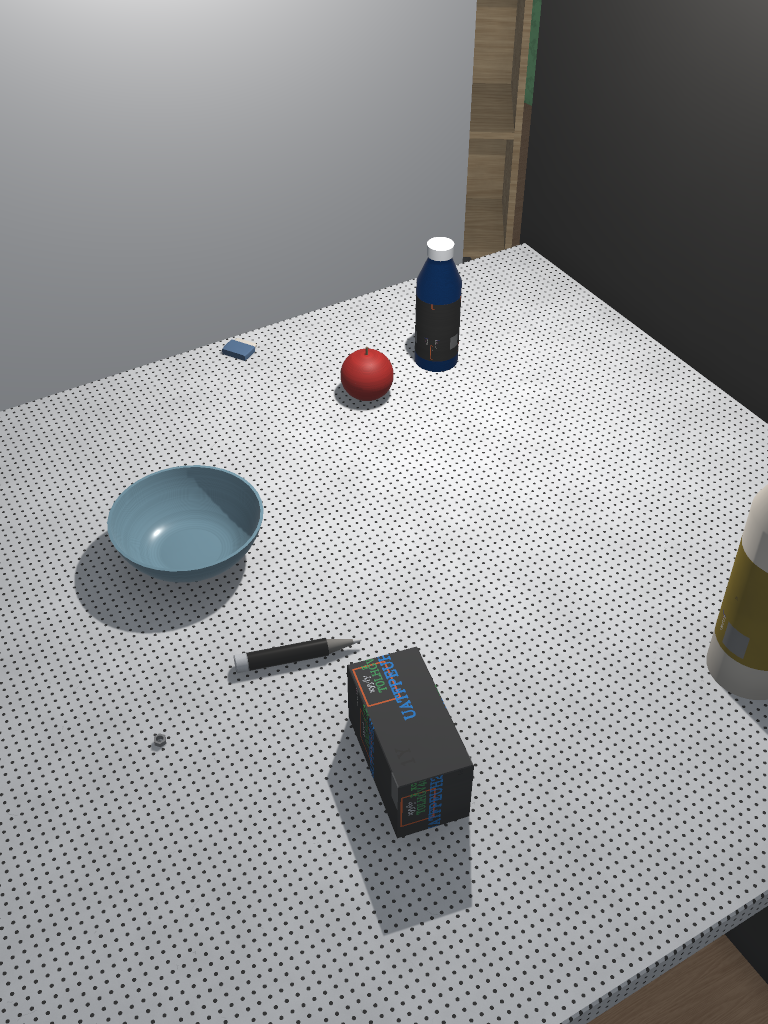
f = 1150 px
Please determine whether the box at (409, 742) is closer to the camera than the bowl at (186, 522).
yes
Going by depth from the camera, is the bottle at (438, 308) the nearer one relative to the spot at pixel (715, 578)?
no
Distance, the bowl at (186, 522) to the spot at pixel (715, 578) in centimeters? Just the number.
52
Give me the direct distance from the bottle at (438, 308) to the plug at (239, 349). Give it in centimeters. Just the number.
25
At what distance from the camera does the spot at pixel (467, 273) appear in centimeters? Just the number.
152
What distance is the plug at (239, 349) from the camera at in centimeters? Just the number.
137
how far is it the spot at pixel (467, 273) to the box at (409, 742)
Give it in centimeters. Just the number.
80
